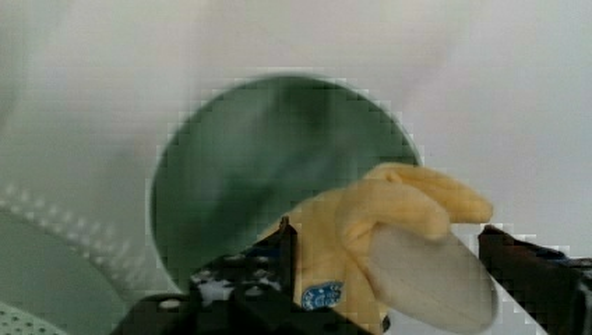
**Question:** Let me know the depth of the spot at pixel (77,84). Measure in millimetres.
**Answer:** 266 millimetres

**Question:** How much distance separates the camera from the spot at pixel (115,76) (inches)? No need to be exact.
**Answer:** 11 inches

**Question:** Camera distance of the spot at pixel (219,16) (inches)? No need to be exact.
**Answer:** 11 inches

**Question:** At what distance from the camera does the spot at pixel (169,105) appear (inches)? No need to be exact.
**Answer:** 11 inches

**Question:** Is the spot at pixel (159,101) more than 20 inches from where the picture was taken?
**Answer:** nope

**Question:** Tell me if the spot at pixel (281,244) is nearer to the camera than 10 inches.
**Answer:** yep

